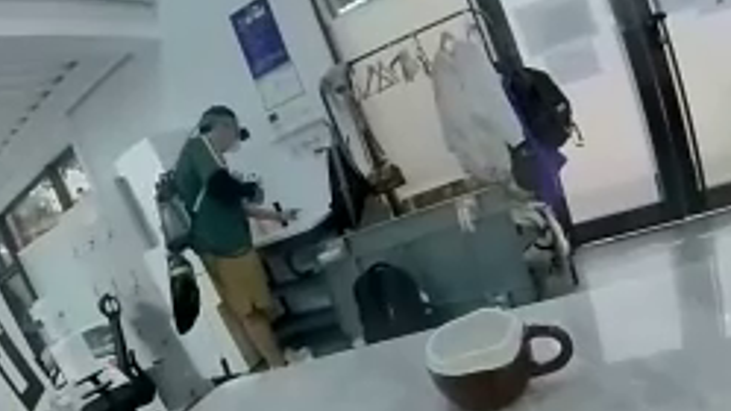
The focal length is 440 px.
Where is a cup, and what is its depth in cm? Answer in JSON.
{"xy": [479, 356], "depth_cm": 37.6}
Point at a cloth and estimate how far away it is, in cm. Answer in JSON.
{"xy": [479, 127], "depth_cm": 221.9}
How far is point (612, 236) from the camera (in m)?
2.590
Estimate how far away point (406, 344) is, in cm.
60.5
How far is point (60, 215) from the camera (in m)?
3.828
